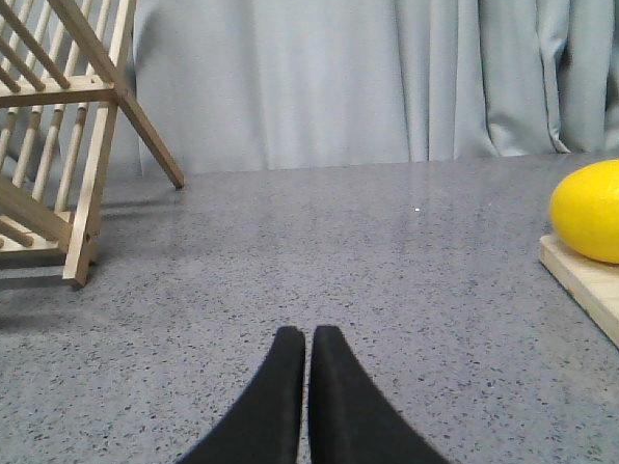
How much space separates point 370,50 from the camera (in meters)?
0.652

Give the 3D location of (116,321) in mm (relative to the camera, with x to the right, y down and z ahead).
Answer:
(-130, 60, 350)

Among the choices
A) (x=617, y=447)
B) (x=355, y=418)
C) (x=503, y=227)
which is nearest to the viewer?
(x=355, y=418)

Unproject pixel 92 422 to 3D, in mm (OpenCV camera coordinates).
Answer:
(-107, 94, 258)

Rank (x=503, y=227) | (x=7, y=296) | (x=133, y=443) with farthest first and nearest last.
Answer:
(x=503, y=227) → (x=7, y=296) → (x=133, y=443)

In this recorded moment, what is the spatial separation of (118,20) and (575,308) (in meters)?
0.481

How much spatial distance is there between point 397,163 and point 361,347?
43.7 cm

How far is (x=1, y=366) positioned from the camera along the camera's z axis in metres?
0.309

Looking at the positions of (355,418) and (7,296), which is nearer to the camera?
(355,418)

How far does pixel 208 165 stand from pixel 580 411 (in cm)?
57.3

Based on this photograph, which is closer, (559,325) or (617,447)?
(617,447)

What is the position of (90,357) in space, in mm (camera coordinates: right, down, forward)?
(-131, 75, 312)

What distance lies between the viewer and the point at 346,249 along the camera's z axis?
0.436 m

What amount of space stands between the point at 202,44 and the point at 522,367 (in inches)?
21.57

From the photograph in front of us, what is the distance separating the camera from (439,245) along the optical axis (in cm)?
42.8

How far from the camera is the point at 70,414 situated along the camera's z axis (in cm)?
26.5

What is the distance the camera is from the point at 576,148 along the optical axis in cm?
68.6

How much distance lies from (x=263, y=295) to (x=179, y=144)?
0.400m

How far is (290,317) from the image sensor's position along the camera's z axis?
0.337 metres

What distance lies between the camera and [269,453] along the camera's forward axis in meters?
0.068

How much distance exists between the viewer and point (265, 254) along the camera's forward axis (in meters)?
0.437

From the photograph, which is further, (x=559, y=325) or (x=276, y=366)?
(x=559, y=325)

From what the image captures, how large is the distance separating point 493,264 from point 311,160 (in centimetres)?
37.4
